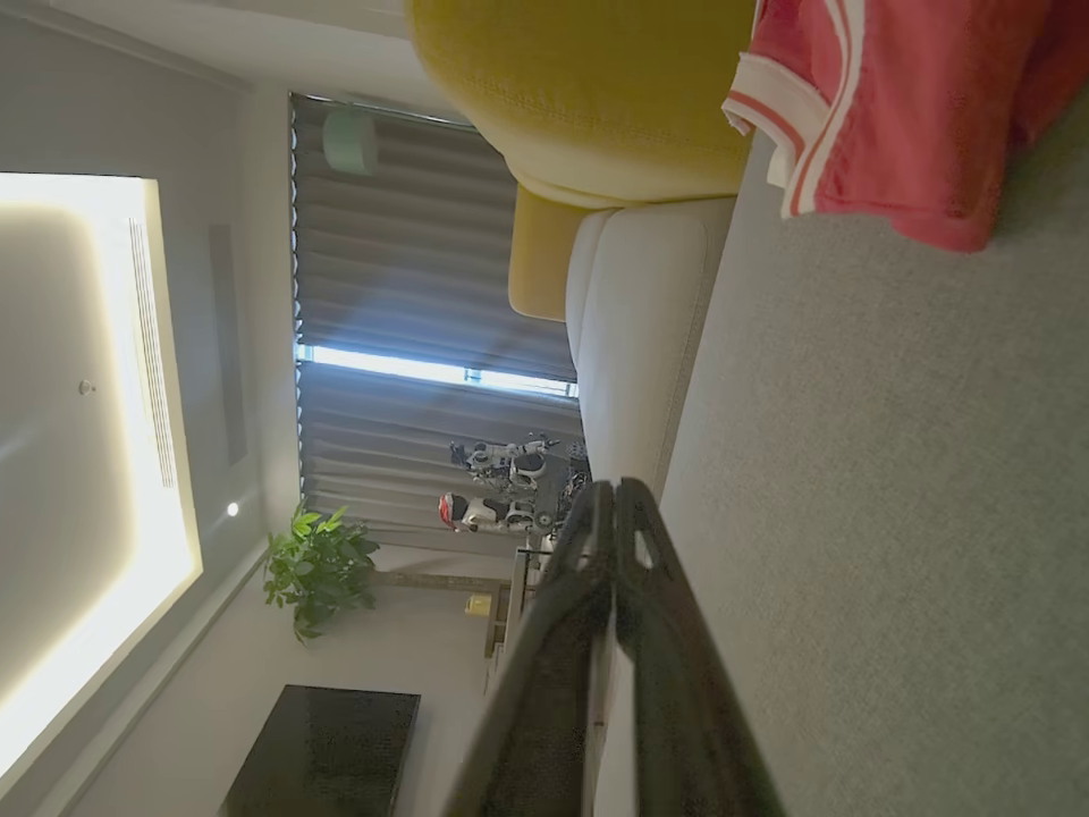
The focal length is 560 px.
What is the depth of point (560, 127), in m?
0.530
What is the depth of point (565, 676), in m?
0.067
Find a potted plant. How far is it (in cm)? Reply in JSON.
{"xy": [318, 559], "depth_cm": 339.7}
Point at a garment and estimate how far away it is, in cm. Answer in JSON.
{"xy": [893, 89], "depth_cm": 13.3}
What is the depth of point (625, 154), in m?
0.558
